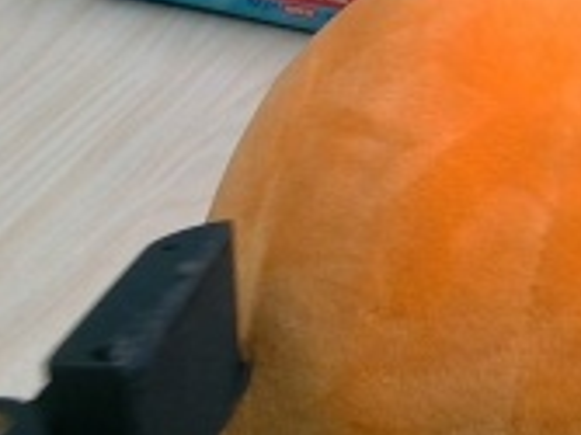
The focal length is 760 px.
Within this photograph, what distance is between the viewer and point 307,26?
0.30m

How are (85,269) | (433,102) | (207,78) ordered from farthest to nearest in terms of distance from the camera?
(207,78)
(85,269)
(433,102)

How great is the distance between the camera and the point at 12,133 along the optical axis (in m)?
0.27

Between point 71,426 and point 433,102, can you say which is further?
point 433,102

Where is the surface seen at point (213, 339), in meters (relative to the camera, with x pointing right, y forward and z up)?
(-0.008, 0.084, -0.013)

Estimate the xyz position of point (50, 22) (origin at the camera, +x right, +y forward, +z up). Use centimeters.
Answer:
(-9.5, 32.1, 7.8)

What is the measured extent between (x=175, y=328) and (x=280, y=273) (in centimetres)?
2.1

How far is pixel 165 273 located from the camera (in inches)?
3.22

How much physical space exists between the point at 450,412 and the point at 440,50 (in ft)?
0.14

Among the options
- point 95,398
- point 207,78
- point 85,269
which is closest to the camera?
point 95,398

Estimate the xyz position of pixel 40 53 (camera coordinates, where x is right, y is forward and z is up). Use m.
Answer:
(-0.094, 0.305, 0.062)

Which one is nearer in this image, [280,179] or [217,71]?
[280,179]

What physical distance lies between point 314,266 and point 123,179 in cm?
17.3

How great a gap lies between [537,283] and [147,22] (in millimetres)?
267

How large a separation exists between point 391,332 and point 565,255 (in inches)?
0.82

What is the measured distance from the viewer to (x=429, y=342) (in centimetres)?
8.1

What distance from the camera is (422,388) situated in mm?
80

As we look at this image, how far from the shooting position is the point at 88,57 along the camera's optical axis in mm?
301

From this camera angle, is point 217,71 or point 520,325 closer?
point 520,325

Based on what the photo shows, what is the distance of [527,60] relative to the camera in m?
0.09

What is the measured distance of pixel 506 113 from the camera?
0.09 m

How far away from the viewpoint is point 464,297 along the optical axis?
81 millimetres

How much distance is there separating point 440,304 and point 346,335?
0.44 inches
